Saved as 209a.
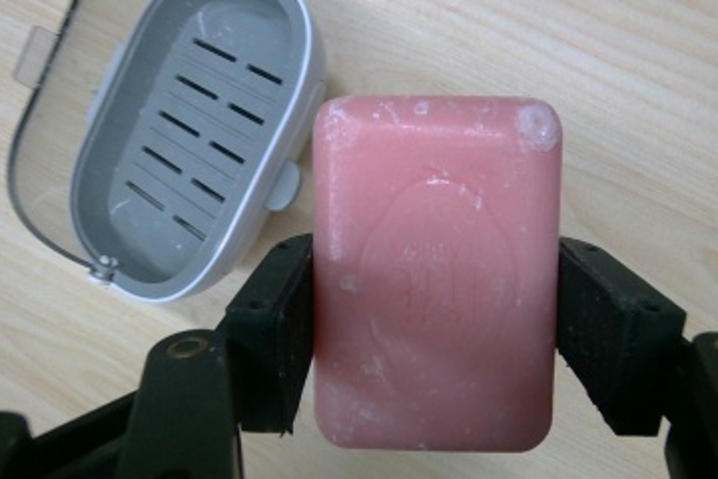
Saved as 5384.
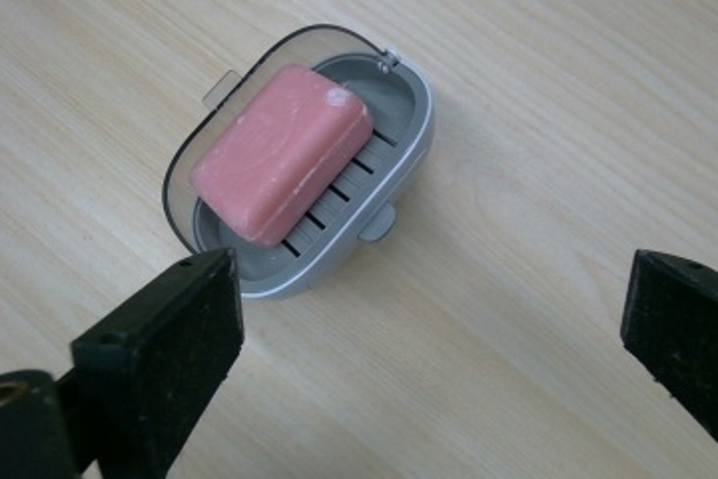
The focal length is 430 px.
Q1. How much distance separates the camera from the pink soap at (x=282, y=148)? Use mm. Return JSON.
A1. {"result_mm": 177}

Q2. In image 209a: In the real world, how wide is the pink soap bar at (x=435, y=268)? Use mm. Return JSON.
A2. {"result_mm": 48}

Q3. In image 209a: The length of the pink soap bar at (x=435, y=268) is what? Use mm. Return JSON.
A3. {"result_mm": 69}

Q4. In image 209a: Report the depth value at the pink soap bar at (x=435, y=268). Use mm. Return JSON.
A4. {"result_mm": 83}

